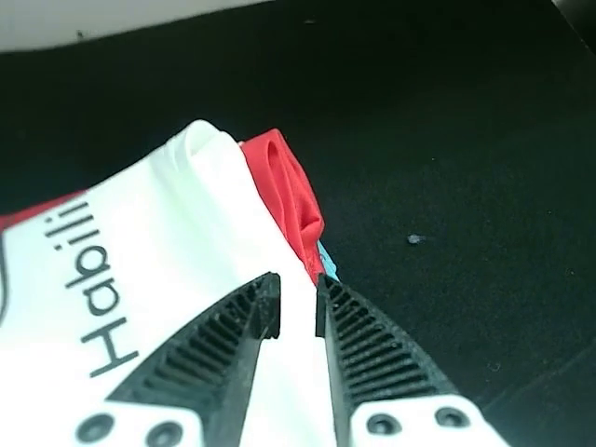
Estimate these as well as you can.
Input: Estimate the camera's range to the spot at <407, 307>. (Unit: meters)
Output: 0.241m
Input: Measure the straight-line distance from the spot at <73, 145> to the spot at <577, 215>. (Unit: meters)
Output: 0.317m
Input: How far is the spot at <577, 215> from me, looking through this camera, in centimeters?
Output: 26.7cm
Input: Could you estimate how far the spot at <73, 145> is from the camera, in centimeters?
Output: 26.0cm
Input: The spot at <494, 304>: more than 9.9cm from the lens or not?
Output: Yes
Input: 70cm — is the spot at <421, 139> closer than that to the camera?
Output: Yes
